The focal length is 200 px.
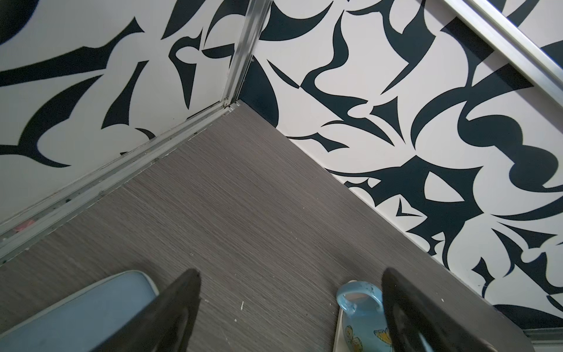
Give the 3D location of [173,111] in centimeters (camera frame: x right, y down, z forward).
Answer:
(-24.9, -11.4, 42.3)

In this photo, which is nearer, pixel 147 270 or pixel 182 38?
pixel 147 270

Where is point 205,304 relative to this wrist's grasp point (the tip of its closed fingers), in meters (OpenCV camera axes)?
(-0.113, 0.122, 0.173)

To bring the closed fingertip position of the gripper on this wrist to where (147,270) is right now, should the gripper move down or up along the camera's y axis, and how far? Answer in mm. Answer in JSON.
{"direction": "down", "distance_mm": 74}

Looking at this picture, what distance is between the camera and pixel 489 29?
1.047 ft

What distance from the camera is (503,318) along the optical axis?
60.5 cm

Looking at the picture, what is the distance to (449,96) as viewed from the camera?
408mm

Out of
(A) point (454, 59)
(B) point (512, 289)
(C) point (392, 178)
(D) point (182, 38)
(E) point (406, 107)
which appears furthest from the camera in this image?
(B) point (512, 289)

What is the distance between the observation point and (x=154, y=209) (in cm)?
29.9

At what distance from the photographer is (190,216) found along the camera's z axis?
1.046 ft

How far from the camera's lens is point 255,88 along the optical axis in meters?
0.554

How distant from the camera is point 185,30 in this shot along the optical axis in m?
0.319

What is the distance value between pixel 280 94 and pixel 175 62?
0.261 meters

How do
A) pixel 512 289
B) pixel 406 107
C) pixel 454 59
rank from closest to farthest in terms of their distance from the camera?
1. pixel 454 59
2. pixel 406 107
3. pixel 512 289

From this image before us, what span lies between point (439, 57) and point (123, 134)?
599 mm

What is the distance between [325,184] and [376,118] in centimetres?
20.0

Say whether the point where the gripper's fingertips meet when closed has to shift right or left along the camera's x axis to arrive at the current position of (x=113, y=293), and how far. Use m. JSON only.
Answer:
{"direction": "left", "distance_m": 0.180}

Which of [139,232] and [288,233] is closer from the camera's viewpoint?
[139,232]

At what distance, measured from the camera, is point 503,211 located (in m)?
0.490

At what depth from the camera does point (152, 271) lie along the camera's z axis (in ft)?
0.849

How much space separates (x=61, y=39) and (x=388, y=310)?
34.7cm

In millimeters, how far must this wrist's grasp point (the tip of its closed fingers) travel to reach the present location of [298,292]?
287

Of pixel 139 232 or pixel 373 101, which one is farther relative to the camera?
pixel 373 101

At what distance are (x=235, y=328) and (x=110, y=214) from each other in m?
0.225

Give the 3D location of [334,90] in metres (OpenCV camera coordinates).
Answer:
(0.112, -0.177, 0.482)

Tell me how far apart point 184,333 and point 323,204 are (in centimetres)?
42.1

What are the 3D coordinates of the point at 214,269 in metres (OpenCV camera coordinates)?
(-0.112, 0.142, 0.295)
